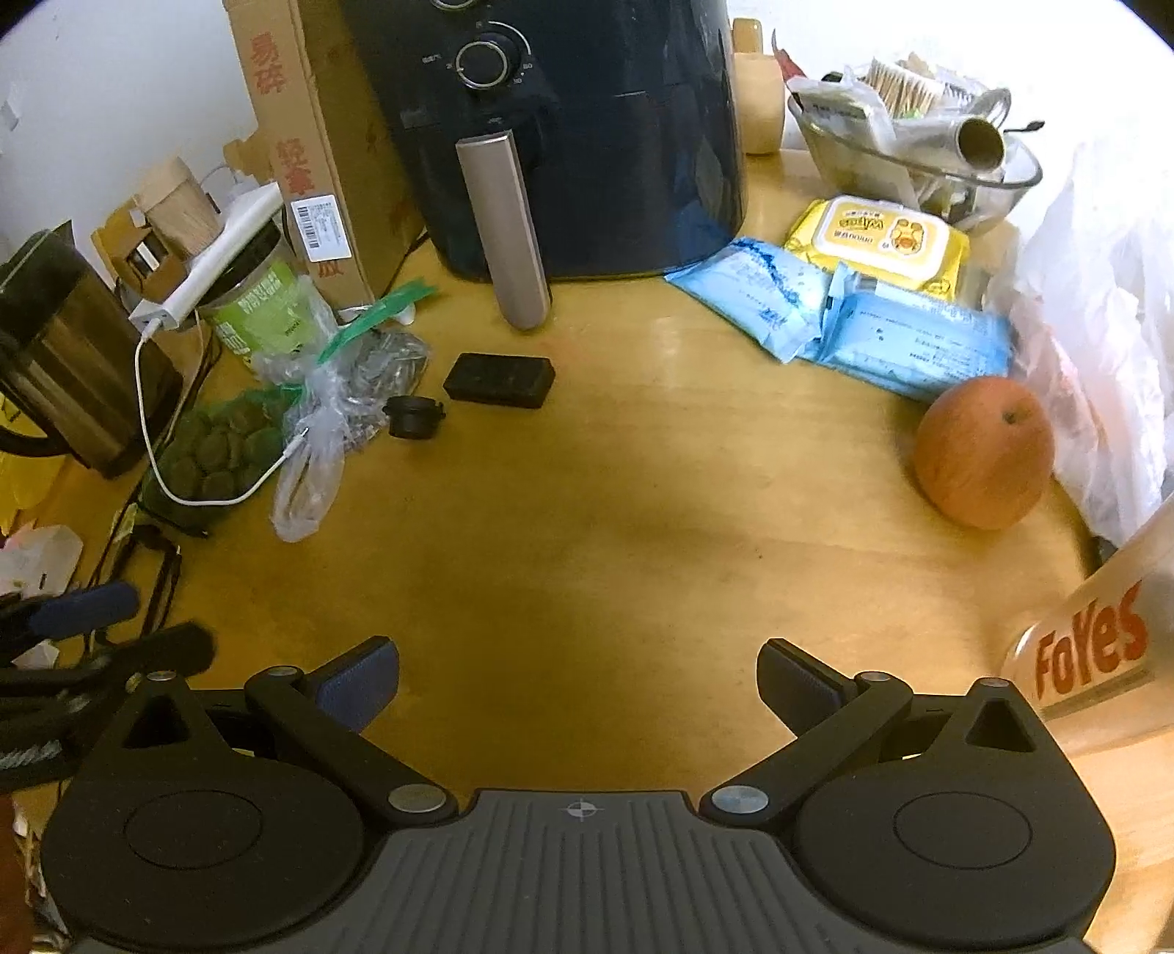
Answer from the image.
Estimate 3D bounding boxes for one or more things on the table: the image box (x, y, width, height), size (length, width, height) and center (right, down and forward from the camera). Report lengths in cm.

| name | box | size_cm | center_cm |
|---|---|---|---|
| orange round fruit | [913, 376, 142, 154] | [6.6, 6.0, 6.8] | [19.9, -0.7, 22.7] |
| small black plastic cap | [384, 396, 61, 44] | [3.4, 1.8, 3.4] | [-10.6, -3.4, 33.5] |

